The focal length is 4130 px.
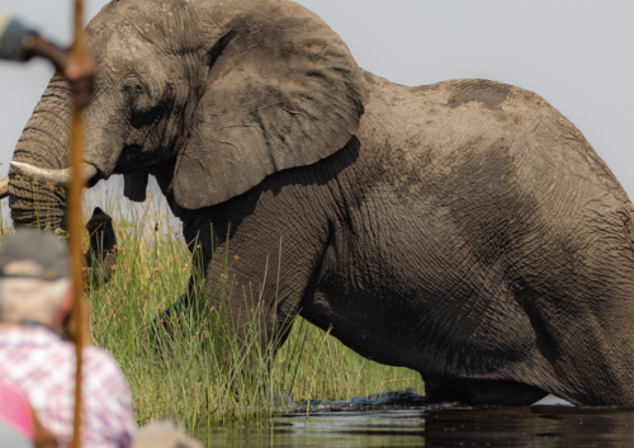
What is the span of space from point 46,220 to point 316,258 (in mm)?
2319

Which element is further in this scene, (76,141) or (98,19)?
(98,19)

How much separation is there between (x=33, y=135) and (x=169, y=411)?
11.4ft

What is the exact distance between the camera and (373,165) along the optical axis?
2728 centimetres

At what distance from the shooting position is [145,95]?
26.5 m

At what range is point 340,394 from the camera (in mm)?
30743

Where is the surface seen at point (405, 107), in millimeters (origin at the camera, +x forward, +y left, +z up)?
(27829, -594, 786)

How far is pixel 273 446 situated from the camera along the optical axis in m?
21.2

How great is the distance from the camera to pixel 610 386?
28234 millimetres

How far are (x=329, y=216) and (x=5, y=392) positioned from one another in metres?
15.3

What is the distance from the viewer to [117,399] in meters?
12.7

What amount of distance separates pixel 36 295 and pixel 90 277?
42.0 feet

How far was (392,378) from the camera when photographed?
32.5 m

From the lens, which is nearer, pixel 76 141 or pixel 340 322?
pixel 76 141

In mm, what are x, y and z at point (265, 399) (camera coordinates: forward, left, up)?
(25749, 319, -1089)

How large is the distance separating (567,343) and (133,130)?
3593 mm

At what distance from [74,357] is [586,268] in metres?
16.0

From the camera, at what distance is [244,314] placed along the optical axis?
26151mm

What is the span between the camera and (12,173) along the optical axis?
26.2m

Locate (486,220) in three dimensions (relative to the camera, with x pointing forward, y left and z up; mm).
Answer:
(27485, -1127, 25)

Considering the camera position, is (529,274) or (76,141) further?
(529,274)
